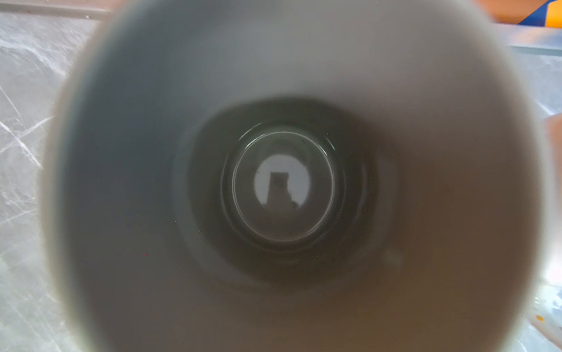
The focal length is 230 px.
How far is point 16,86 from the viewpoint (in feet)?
0.665

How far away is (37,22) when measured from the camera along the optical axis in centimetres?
20.9

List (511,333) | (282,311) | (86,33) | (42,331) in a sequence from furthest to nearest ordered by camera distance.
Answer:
(86,33), (42,331), (282,311), (511,333)

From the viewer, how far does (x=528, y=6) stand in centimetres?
21.2

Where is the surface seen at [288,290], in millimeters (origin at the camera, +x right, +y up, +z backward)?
(4, -54, -114)

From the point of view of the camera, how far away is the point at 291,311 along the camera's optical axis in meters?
0.080

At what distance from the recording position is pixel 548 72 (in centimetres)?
20.2

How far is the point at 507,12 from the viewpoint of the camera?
221 millimetres

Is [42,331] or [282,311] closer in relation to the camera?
[282,311]

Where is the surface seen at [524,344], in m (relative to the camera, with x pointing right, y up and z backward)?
(0.195, -0.126, -0.177)

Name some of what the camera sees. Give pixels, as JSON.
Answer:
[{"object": "tall grey cup", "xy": [285, 188]}]

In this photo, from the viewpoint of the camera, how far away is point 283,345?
2.75 inches

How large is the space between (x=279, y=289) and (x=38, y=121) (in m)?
0.246

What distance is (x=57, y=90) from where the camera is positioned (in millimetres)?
202

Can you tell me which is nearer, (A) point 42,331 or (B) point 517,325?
(B) point 517,325

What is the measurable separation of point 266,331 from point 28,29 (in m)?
0.310

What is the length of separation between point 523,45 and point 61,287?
35.0 centimetres
